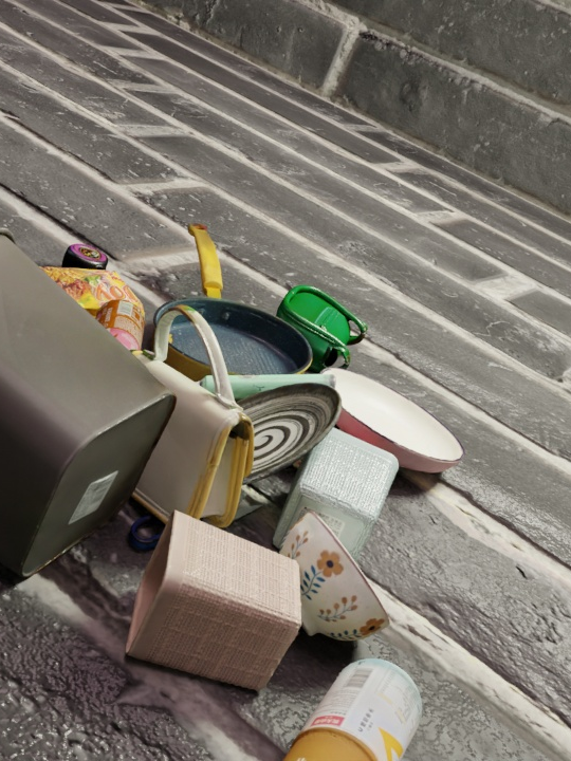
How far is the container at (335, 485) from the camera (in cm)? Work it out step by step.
Endpoints: (330, 430), (281, 544)
Physical span ≈ 11.8 cm
Span in the image = sqrt((330 - 281)^2 + (544 - 430)^2) = 124 px
Focal length ≈ 970 px
Depth = focal length * physical span / span in the image = 970 * 11.8 / 124 = 92.3 cm
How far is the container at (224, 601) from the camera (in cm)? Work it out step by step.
Endpoints: (142, 578), (294, 641)
Physical span ≈ 12.5 cm
Span in the image = sqrt((294 - 142)^2 + (641 - 578)^2) = 165 px
Depth = focal length * physical span / span in the image = 970 * 12.5 / 165 = 73.5 cm
